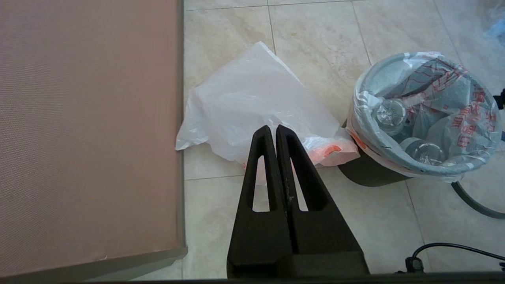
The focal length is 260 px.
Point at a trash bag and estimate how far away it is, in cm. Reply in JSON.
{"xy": [453, 119], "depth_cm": 48.8}
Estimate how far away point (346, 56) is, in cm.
84.3
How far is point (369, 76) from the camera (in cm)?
47.2
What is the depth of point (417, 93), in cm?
55.8
